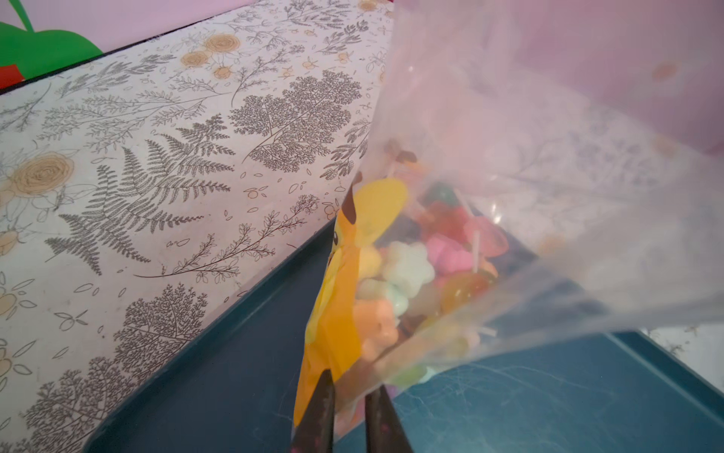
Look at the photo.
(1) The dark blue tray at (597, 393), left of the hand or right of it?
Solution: The answer is right.
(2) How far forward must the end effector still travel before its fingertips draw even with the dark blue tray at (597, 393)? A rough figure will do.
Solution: About 0.03 metres, forward only.
